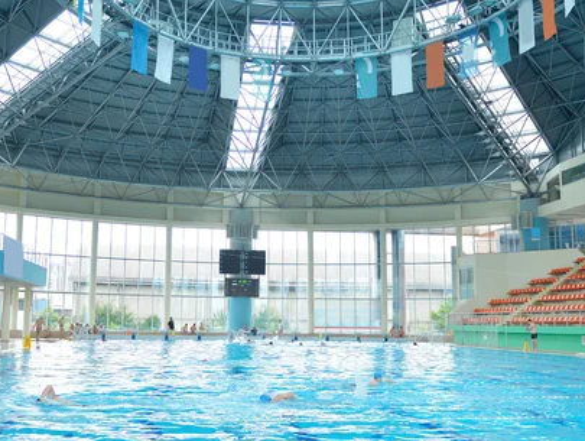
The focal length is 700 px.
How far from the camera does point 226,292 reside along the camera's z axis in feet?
144

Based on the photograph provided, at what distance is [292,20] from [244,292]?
17.9 meters

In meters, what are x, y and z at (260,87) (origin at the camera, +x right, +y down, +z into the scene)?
(-1.66, -6.92, 36.62)

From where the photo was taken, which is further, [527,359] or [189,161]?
[189,161]

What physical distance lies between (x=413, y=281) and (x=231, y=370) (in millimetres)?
31193

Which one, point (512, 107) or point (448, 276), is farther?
point (448, 276)

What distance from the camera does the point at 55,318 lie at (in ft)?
155

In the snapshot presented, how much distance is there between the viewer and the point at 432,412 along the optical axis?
11.5m

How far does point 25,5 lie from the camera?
96.3 feet

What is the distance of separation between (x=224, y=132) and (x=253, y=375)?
996 inches

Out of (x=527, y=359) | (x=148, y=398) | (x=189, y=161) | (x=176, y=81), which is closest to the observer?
(x=148, y=398)

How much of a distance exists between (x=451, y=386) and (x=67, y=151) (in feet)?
106

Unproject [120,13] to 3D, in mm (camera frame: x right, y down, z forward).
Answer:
(-6713, -8060, 27427)

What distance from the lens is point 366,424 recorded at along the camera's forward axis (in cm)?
1019

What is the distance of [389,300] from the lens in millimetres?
49907

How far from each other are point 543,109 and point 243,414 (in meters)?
31.0

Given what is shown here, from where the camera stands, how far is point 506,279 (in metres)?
40.5

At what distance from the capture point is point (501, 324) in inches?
1334

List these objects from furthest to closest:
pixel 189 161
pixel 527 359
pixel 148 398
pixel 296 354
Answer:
pixel 189 161 → pixel 296 354 → pixel 527 359 → pixel 148 398

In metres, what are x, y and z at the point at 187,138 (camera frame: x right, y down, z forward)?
(-6.53, -5.09, 43.36)

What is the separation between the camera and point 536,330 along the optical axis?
2994cm

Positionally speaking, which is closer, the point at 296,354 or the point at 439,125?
the point at 296,354

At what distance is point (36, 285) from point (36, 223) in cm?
1025
